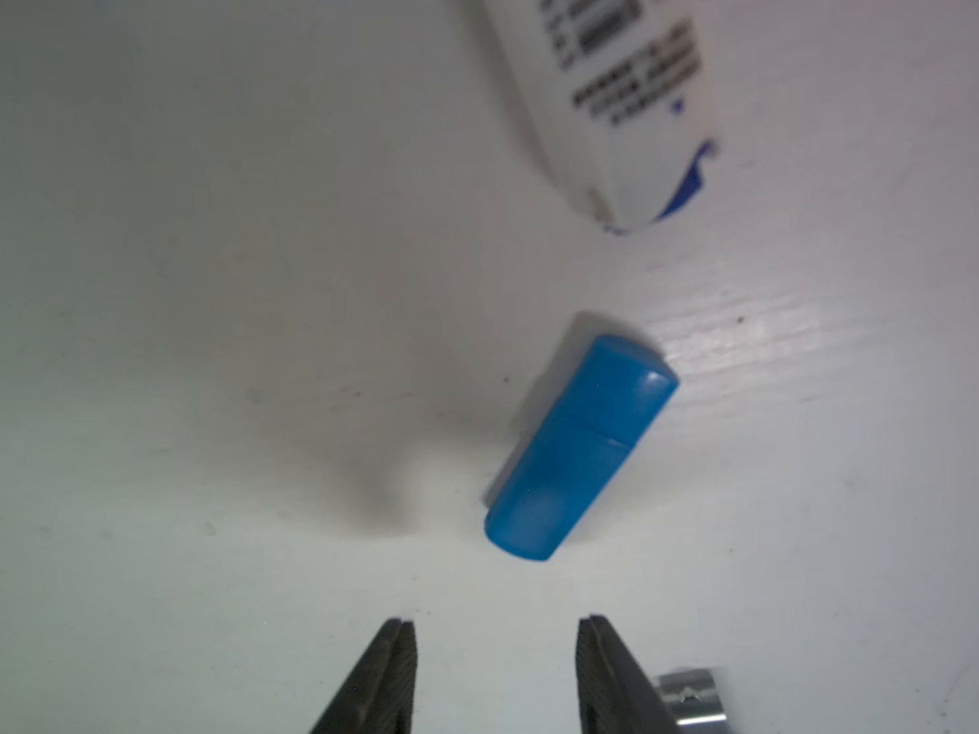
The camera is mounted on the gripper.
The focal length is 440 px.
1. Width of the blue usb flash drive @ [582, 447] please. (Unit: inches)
0.7 in
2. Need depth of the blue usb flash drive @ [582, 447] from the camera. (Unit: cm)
8.6 cm
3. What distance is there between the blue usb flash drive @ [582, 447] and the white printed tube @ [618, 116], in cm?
5.5 cm
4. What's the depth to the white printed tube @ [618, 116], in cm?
4.7 cm
